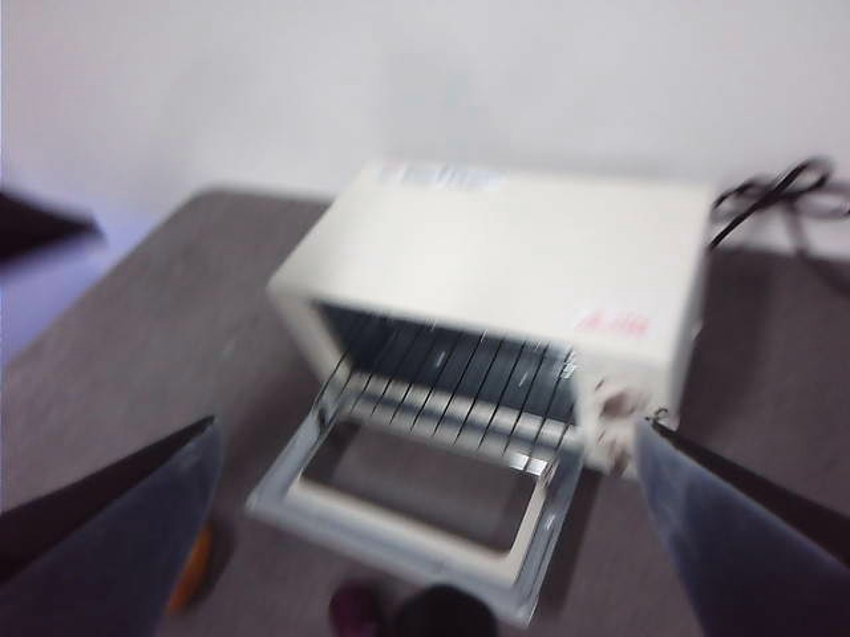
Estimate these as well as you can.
In its own frame, the gripper should go toward the eggplant located at (356, 612) by 0.067 metres to the left and 0.351 metres down.
Along the tool axis, the eggplant located at (356, 612) sits beyond the tool tip by 0.273 metres.
